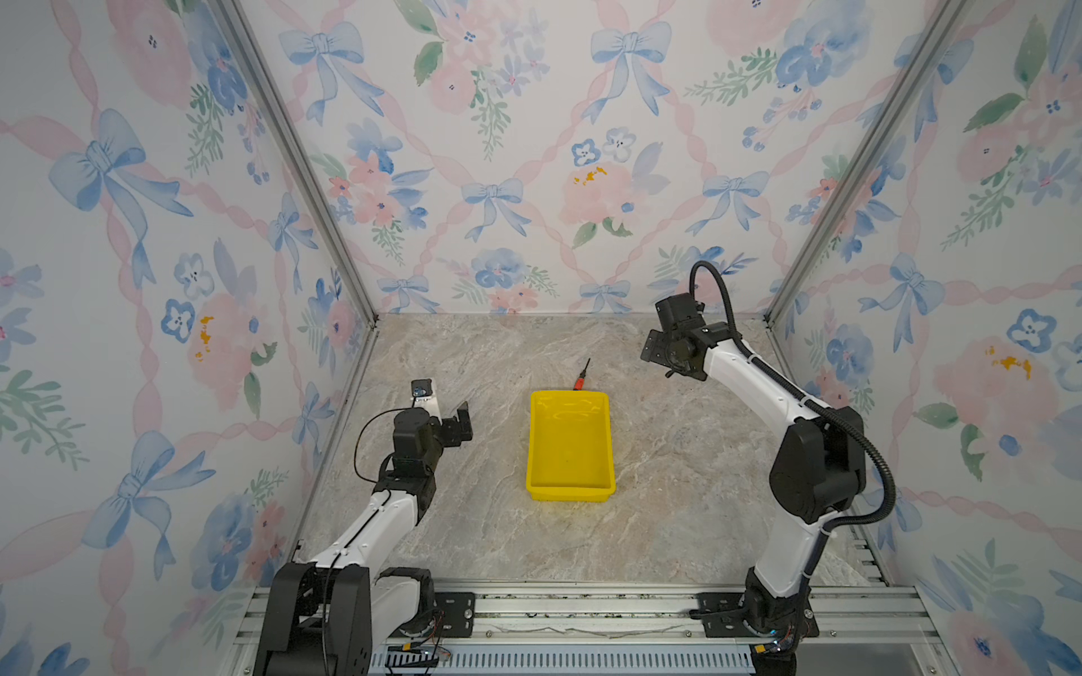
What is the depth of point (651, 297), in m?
1.215
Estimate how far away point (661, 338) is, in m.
0.851
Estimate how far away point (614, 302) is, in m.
1.235
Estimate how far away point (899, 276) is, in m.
0.815
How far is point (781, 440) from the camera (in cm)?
53.6
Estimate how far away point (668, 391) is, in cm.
106.6
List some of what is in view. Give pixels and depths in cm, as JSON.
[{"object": "yellow plastic bin", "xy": [570, 453], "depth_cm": 95.5}]
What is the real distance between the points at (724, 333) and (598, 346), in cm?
51.7
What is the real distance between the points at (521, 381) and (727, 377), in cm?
57.5
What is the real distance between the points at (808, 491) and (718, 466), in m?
0.448
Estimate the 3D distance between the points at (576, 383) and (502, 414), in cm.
20.1
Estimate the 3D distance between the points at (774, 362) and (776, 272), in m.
0.246
